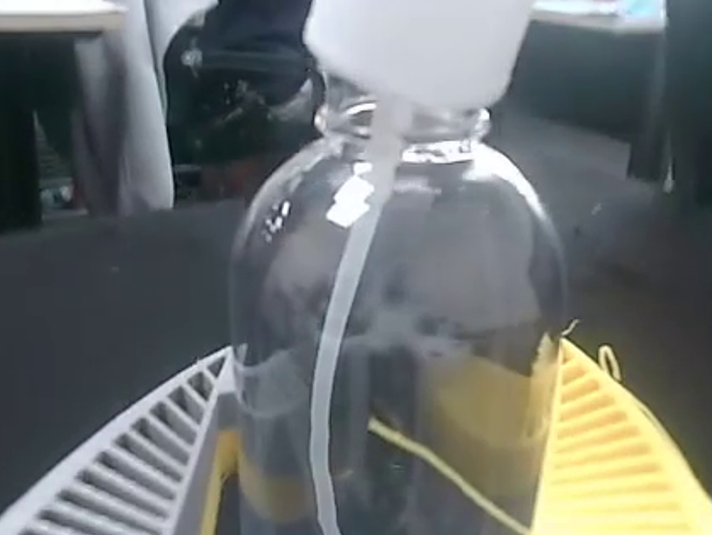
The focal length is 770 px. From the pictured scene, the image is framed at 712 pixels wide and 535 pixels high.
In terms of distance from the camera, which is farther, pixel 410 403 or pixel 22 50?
pixel 22 50

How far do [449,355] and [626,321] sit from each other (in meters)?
0.281

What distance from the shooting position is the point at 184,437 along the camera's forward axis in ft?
0.335

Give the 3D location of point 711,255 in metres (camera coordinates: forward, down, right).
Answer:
(0.429, -0.007, 0.193)

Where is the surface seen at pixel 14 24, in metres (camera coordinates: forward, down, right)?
(1.157, -0.372, -0.524)

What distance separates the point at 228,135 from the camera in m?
1.677

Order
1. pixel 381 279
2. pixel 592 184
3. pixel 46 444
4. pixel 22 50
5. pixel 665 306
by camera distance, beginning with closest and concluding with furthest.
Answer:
pixel 381 279 < pixel 46 444 < pixel 665 306 < pixel 592 184 < pixel 22 50

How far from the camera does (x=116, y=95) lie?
4.877ft

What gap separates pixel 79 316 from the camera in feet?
1.012

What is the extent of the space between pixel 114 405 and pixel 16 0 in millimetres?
1217

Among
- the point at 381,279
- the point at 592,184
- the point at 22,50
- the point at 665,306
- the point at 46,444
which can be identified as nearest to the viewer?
the point at 381,279

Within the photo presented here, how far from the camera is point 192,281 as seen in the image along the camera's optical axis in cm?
34.6

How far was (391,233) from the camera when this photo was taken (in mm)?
84

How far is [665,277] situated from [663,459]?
322 mm

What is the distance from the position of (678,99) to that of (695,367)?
0.811ft

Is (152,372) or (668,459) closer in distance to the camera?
(668,459)

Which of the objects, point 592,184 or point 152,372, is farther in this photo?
point 592,184

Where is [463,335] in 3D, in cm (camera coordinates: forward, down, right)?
(8.7, 0.8, 1.2)

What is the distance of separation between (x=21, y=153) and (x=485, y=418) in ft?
4.625

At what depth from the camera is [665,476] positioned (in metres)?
0.094

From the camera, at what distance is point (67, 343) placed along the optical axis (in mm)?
289

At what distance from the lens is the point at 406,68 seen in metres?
0.075

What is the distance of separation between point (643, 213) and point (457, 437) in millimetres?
431
